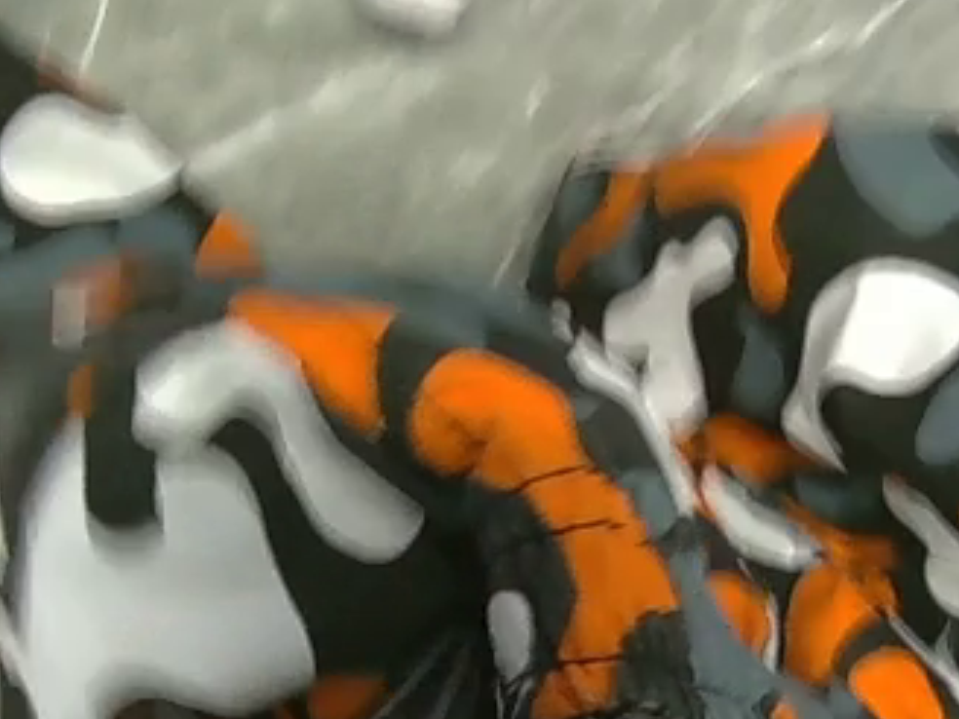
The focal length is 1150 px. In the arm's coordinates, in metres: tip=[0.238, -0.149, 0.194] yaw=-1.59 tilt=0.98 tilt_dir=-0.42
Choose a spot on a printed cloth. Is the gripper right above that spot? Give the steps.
Printed cloth: at (899, 466)
Spot straight below the gripper: (526, 655)
Gap right in the image ≈ 0.121 m
Gap up in the image ≈ 0.029 m
Image right, in the arm's axes = (cos(yaw), sin(yaw)) = (cos(-1.59), sin(-1.59)) = (-0.019, -1.000)
Image up, in the arm's axes = (-sin(yaw), cos(yaw)) = (1.000, -0.019)
Move = gap right × image right + gap up × image up = 0.121 × (-0.019, -1.000) + 0.029 × (1.000, -0.019) = (0.027, -0.122) m
Goal = tip + move = (0.238, -0.149) + (0.027, -0.122) = (0.265, -0.271) m
Distance to move = √(0.027² + (-0.122)²) = 0.125 m
Lined up (within 0.02 m)? 0.125 ≥ 0.02, so no
